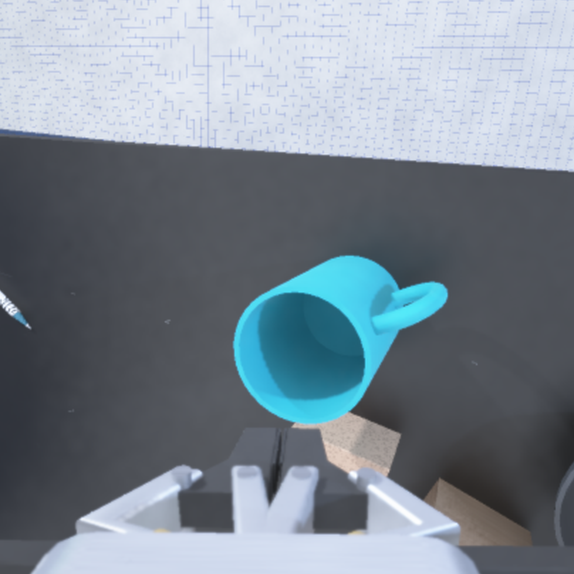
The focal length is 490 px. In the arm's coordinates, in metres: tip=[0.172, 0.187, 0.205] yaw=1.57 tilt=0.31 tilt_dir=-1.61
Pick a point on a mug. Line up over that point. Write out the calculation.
Mug: pixel (318, 343)
Spot straight below the gripper: (371, 326)
Gap right in the image ≈ -0.056 m
Gap up in the image ≈ -0.043 m
Image right, in the arm's axes = (cos(yaw), sin(yaw)) = (cos(1.57), sin(1.57)) = (0.001, 1.000)
Image up, in the arm's axes = (-sin(yaw), cos(yaw)) = (-1.000, 0.001)
Move = gap right * image right + gap up * image up = -0.056 * (0.001, 1.000) + (-0.043) * (-1.000, 0.001) = (0.043, -0.056) m
Target = tip + move = (0.172, 0.187) + (0.043, -0.056) = (0.215, 0.131) m
Length of the move = sqrt(0.043^2 + (-0.056)^2) = 0.071 m
Lined up before the move (within 0.02 m)? 0.071 >= 0.02, so no
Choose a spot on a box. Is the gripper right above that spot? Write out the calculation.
Box: pixel (357, 443)
Spot straight below the gripper: (371, 326)
Gap right in the image ≈ -0.018 m
Gap up in the image ≈ -0.102 m
Image right, in the arm's axes = (cos(yaw), sin(yaw)) = (cos(1.57), sin(1.57)) = (0.001, 1.000)
Image up, in the arm's axes = (-sin(yaw), cos(yaw)) = (-1.000, 0.001)
Move = gap right * image right + gap up * image up = -0.018 * (0.001, 1.000) + (-0.102) * (-1.000, 0.001) = (0.102, -0.018) m
Target = tip + move = (0.172, 0.187) + (0.102, -0.018) = (0.274, 0.169) m
Length of the move = sqrt(0.102^2 + (-0.018)^2) = 0.104 m
Lined up (within 0.02 m)? 0.104 >= 0.02, so no
